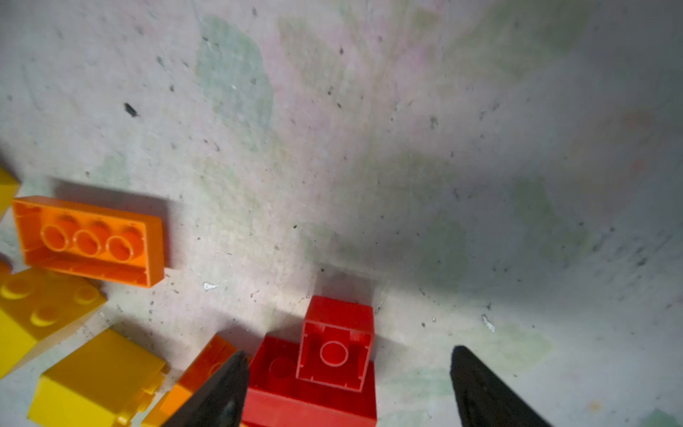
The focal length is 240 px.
1. Can you measure the worktop located at (369,148) to the red legos located at (334,347)? A rough figure will do.
87 millimeters
2. Can you measure the point at (224,387) to the point at (147,342)? A rough figure will do.
107 millimeters
3. Can you measure the point at (208,214) to the point at (162,17)? A rough figure will do.
79 millimeters
4. Can you measure the point at (414,138) to the point at (80,268)? A rough figure will do.
171 millimeters
5. Which is nearer to the camera, would you say: the worktop located at (369,148) or the point at (224,387)?
The point at (224,387)
